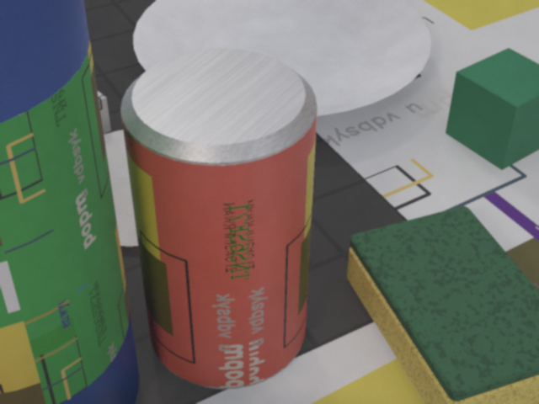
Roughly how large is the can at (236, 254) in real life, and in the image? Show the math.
Actual size ≈ 13.2 cm
Opposite edges: (211, 49), (253, 384)
Size in the image = sqrt((253 - 211)^2 + (384 - 49)^2) = 338 px
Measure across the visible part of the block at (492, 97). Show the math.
Actual size ≈ 5.8 cm
Opposite edges: (492, 55), (492, 163)
Size in the image = 163 - 55 = 108 px
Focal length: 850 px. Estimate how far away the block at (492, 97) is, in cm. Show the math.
Distance = focal length * actual size / size in the image = 850 * 5.8 / 108 = 45.6 cm
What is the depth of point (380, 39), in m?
0.534
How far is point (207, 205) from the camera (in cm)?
27.4
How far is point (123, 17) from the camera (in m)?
0.572
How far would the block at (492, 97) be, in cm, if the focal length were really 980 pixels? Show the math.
Distance = focal length * actual size / size in the image = 980 * 5.8 / 108 = 52.6 cm
